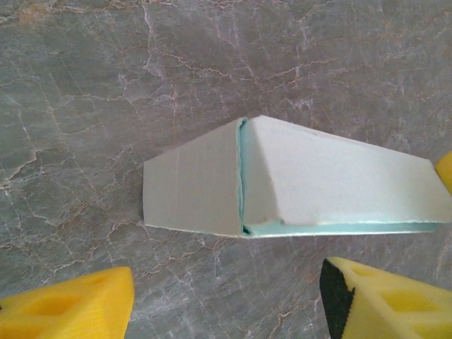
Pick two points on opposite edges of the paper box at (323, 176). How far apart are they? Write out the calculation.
True span ≈ 18.0 cm
Edge pixels: (144, 176), (438, 176)
Span in the image = 438 - 144 = 294 px
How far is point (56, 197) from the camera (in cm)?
15.1
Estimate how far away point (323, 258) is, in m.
0.274
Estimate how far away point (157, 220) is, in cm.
15.6
